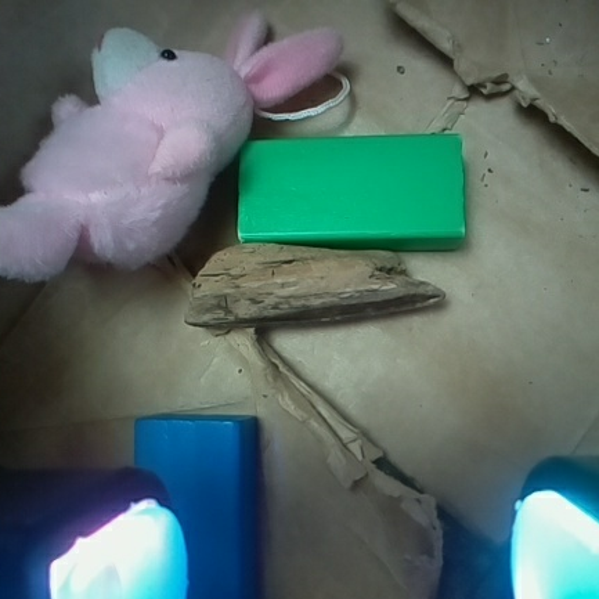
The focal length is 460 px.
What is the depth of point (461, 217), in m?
0.12
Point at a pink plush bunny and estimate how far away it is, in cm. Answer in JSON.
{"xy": [116, 180], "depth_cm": 10.5}
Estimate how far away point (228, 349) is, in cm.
13.8
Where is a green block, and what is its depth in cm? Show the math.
Pixel: (342, 192)
Endpoints: (240, 192), (464, 192)
Apparent span = 464 - 240 = 224 px
True span ≈ 6.3 cm
Distance = focal length * true span / apparent span = 460 * 6.3 / 224 = 12.9 cm
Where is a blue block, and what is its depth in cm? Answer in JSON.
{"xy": [204, 457], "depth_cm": 11.9}
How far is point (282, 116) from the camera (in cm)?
13.6
